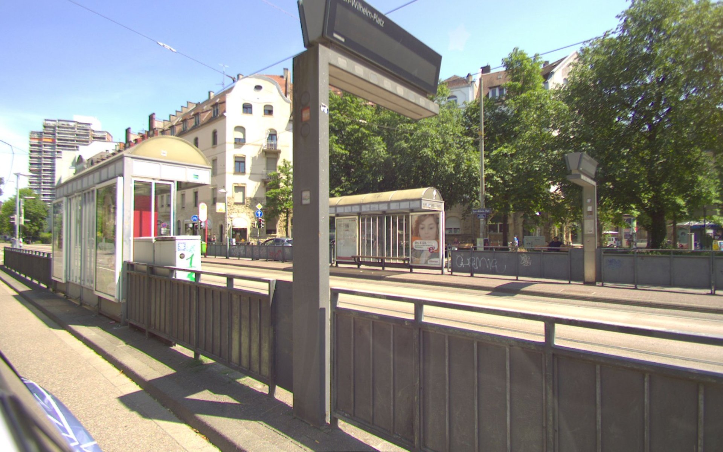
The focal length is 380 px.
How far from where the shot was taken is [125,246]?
5693mm

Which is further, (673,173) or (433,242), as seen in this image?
(673,173)

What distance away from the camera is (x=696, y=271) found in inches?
335

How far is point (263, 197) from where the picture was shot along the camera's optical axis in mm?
44539

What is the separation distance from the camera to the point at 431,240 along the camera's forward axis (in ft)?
42.8

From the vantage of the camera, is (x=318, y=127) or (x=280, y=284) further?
(x=280, y=284)

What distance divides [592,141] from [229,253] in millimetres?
20286

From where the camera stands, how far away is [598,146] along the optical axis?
17.4m

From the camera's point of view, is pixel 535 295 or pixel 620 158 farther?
pixel 620 158

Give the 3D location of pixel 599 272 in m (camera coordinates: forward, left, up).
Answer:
(9.81, -6.36, -1.22)

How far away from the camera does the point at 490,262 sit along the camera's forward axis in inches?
461

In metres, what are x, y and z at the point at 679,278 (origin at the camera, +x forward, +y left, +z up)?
(8.71, -7.51, -1.21)

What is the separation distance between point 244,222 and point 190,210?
34.4ft

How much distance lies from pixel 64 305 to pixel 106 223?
2951 millimetres

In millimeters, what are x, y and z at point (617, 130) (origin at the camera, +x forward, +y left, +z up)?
(16100, -11216, 3944)

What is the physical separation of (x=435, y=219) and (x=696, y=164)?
11946 mm

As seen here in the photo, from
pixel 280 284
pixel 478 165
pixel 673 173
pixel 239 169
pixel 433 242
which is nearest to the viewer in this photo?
pixel 280 284

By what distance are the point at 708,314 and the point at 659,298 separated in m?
0.86

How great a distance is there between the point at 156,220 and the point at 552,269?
32.5 feet

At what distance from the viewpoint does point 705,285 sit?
843 cm

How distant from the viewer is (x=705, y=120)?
15.8 m

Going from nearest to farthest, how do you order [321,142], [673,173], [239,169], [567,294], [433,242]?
[321,142] → [567,294] → [433,242] → [673,173] → [239,169]

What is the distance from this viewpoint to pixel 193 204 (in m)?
49.0
